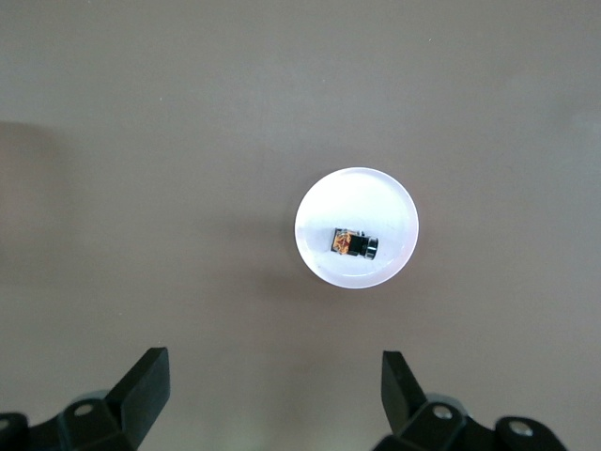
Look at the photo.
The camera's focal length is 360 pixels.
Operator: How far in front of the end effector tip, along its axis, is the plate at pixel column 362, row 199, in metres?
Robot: 0.39 metres
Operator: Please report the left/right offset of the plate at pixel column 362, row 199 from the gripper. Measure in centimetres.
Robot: 10 centimetres to the right
